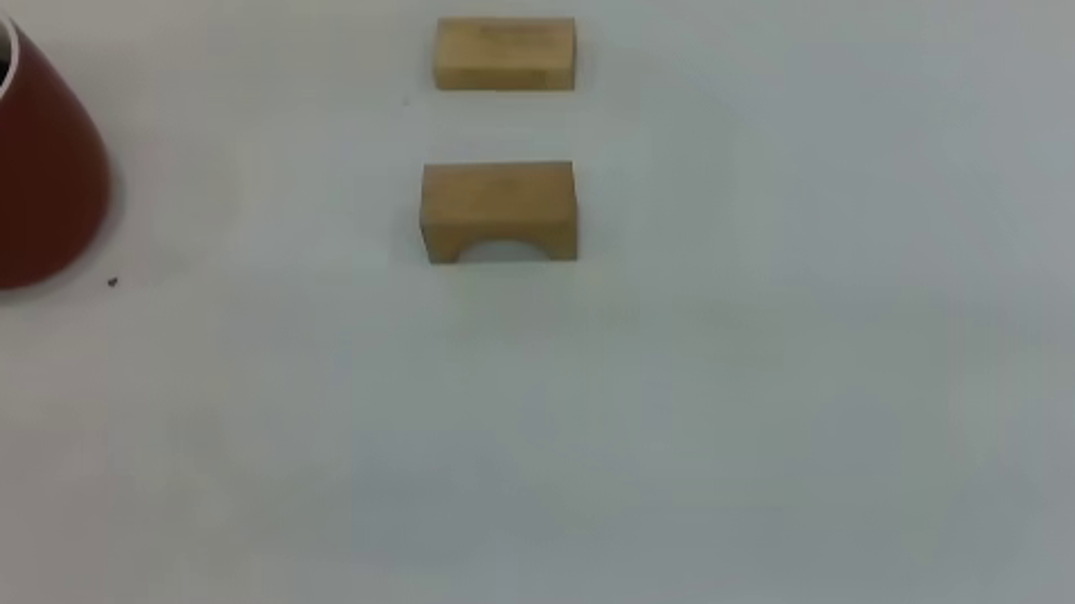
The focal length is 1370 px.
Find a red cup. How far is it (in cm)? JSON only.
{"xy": [12, 158], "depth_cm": 50.4}
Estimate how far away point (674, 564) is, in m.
0.498
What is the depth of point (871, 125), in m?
0.590
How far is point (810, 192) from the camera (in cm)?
57.4
